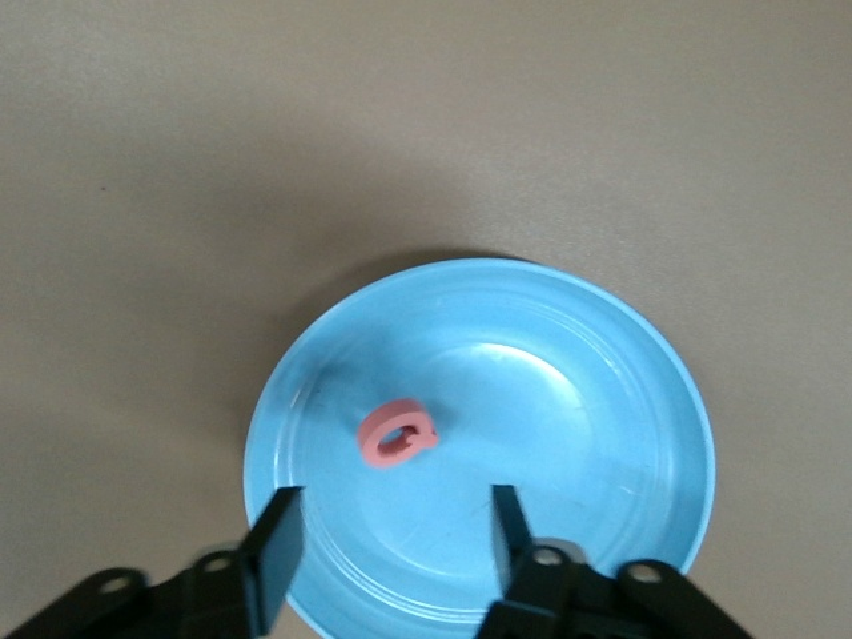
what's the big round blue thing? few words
a blue plate
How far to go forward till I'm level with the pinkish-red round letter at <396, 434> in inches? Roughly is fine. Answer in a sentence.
Ignoring sideways offset, the pinkish-red round letter at <396, 434> is ahead of the fingertips along the tool axis by 3 inches.
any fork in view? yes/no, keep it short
No, no fork
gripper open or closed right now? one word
Open
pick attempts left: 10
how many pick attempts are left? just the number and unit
10 attempts
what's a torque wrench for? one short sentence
It tightens a bolt or nut to a set torque.
